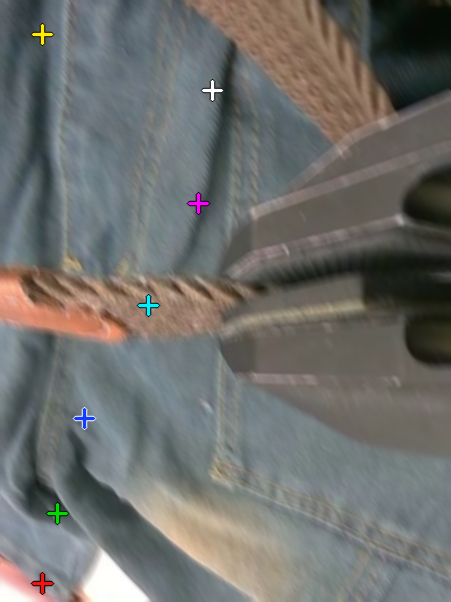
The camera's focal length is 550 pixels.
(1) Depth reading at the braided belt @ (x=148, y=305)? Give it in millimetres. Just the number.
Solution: 96
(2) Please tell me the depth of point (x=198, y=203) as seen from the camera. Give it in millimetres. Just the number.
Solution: 206
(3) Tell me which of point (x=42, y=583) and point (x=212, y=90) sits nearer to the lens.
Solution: point (x=212, y=90)
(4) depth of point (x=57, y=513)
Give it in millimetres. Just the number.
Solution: 326
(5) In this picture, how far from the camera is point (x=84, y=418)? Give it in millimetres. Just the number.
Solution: 295
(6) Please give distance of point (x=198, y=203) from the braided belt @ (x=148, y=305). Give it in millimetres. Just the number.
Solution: 115
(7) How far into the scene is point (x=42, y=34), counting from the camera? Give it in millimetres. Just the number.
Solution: 207
